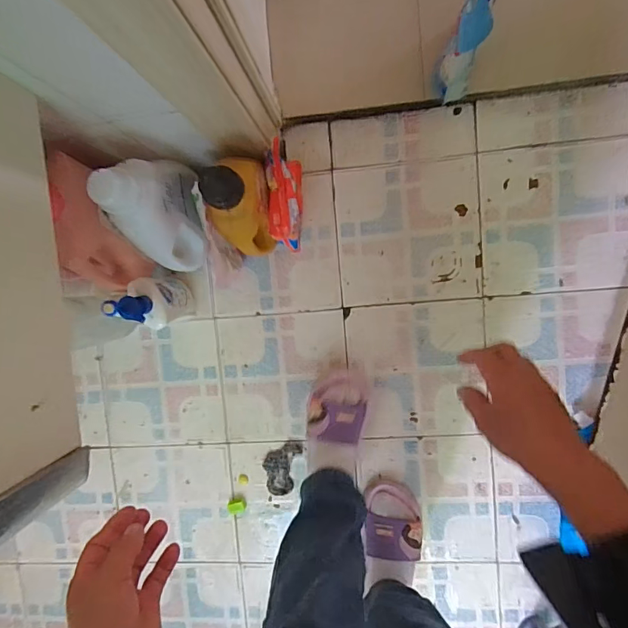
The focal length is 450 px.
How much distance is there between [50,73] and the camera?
476mm

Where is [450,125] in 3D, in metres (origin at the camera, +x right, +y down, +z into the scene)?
(0.231, -0.319, 0.769)

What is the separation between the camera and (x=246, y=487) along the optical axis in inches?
33.75

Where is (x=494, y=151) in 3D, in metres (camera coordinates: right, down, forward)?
(0.304, -0.273, 0.766)

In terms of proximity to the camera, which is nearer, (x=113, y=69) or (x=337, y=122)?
(x=113, y=69)

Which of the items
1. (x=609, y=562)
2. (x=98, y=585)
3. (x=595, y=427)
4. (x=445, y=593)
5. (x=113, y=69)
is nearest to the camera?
(x=609, y=562)

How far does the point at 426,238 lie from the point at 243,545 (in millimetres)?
677

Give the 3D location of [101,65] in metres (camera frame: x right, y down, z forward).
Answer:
(-0.245, -0.285, 0.512)

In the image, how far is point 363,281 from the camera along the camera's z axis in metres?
0.81

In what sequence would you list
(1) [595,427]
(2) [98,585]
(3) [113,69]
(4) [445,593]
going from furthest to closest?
(4) [445,593]
(1) [595,427]
(3) [113,69]
(2) [98,585]

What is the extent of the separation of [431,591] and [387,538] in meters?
0.16

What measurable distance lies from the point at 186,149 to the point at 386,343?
0.47 meters

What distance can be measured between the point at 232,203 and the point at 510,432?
449 mm

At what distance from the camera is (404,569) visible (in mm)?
783

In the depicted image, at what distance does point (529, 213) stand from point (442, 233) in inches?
5.80

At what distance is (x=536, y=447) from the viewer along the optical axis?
13.75 inches

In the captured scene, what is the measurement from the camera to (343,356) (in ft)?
2.69

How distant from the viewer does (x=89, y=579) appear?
0.34 meters

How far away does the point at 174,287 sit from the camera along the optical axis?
0.78 m

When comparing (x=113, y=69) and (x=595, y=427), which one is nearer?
(x=113, y=69)

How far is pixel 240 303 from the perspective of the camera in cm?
83.2

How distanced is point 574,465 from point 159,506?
0.80 metres

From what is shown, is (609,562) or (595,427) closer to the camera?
(609,562)
